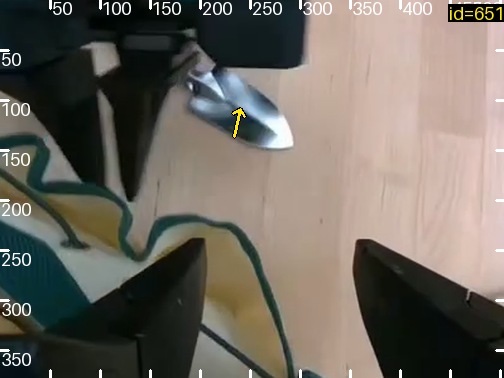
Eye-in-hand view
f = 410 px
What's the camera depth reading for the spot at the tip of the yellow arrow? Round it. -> 26 cm or so.
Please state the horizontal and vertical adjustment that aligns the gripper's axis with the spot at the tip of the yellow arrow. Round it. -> 1 cm left and 1 cm up to line up with the spot at the tip of the yellow arrow.
